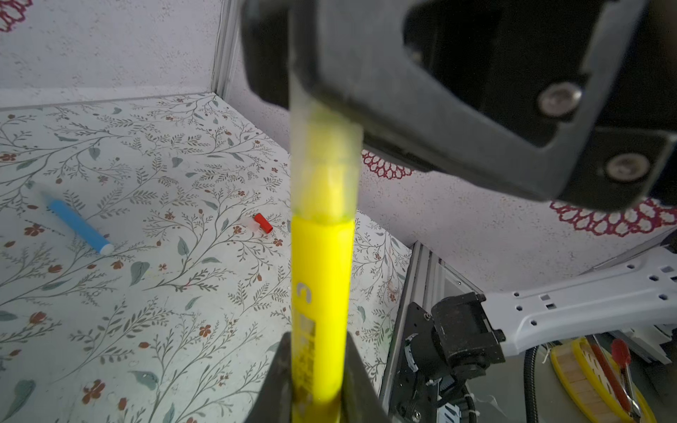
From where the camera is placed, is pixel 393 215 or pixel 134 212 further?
pixel 393 215

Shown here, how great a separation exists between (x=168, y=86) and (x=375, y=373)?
768mm

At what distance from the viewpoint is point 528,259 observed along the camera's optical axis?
549 mm

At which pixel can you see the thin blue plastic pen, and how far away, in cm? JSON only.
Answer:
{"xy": [78, 226], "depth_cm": 30.5}

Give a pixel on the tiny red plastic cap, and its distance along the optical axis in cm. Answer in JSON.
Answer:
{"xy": [263, 223], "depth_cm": 44.0}

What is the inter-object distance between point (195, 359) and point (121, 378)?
0.222ft

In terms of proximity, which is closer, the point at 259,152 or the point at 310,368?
the point at 310,368

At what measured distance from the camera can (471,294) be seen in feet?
1.086

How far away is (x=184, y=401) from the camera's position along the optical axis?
0.251 meters

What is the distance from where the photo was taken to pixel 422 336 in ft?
1.267

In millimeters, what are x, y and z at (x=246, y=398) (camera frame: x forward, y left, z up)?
(276, 83, -206)

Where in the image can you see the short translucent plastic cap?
(324, 172)

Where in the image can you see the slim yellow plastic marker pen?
(322,279)

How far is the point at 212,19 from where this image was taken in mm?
619

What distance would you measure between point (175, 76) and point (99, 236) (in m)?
0.492

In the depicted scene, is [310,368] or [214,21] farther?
[214,21]

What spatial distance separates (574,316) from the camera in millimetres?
267

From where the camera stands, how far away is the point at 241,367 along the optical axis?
0.292 meters

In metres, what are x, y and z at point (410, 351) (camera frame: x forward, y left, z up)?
(0.390, -0.151, -0.221)

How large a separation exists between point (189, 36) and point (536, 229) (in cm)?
92.3

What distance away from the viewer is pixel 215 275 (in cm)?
35.2
